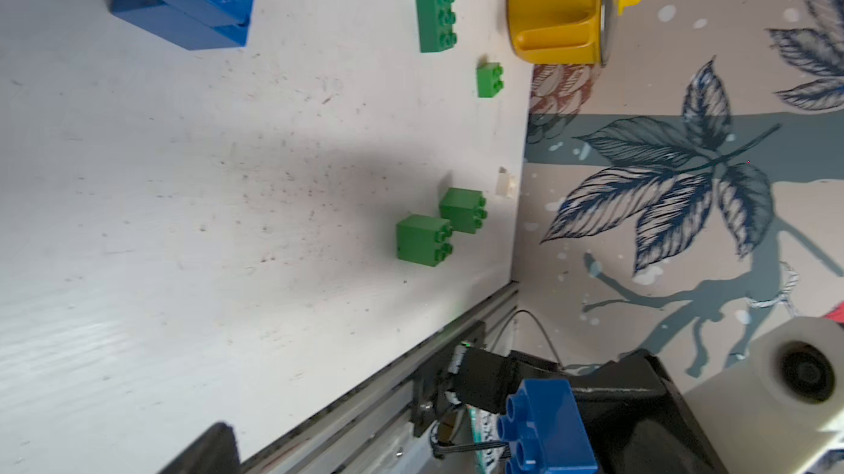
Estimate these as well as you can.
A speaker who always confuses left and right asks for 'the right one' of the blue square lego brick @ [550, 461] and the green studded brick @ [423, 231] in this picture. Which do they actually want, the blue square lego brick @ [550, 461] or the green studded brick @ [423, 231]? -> the green studded brick
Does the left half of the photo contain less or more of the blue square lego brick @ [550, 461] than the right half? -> less
